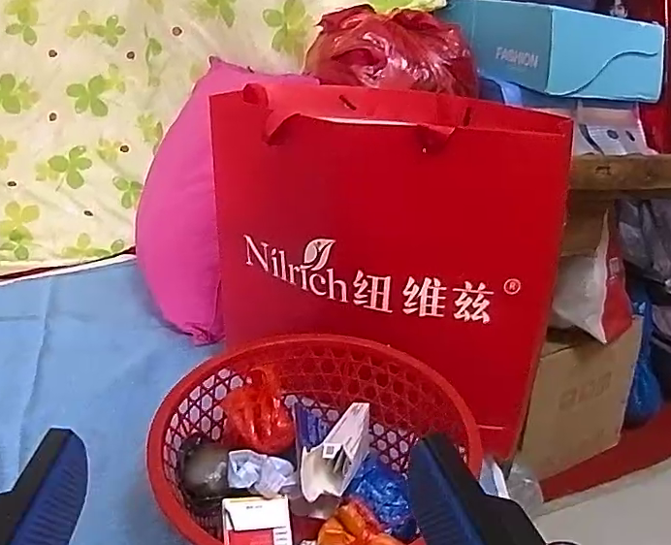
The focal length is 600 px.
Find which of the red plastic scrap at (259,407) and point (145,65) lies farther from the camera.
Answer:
point (145,65)
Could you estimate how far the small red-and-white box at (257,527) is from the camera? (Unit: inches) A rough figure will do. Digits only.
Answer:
15
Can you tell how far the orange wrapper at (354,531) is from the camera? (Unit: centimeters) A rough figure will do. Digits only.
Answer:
42
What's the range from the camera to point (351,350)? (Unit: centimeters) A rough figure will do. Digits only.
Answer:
52
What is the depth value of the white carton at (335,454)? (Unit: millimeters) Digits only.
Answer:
418
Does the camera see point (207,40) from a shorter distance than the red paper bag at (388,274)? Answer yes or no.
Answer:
no
